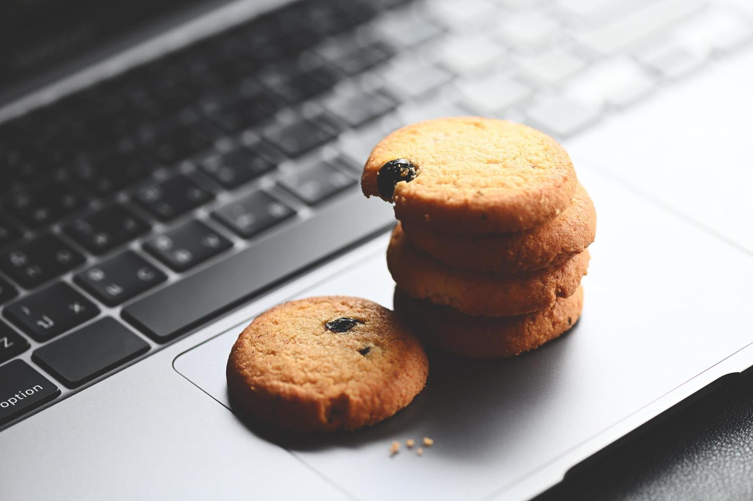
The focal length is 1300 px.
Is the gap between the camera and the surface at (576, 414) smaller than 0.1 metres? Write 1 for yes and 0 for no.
0
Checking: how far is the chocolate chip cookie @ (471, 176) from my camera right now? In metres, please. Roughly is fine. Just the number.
0.26
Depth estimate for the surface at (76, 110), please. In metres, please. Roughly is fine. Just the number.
0.37
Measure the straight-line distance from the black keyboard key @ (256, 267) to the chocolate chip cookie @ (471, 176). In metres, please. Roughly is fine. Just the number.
0.07
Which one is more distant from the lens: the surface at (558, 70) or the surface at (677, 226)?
surface at (558, 70)
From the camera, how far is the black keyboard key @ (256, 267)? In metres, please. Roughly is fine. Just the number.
0.31
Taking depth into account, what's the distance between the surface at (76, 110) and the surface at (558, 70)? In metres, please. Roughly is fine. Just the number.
0.14
